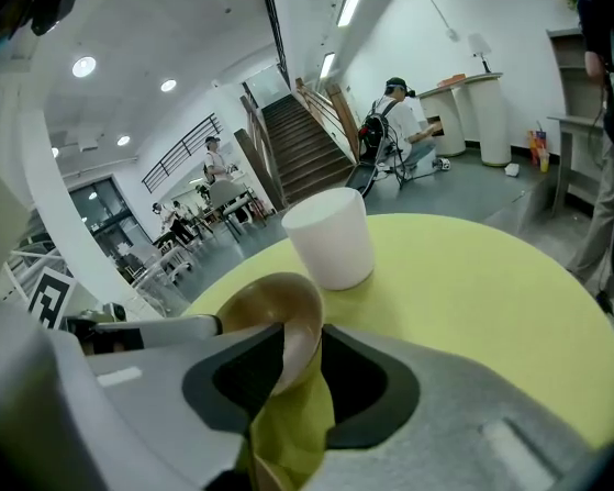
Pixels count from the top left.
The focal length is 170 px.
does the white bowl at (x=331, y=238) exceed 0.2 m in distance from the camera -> No
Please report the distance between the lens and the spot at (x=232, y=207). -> ~2.07 m
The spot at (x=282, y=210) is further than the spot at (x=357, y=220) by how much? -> ~2.22 m
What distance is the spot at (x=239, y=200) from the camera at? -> ~2.02 m
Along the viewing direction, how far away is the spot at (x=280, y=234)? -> ~1.70 m
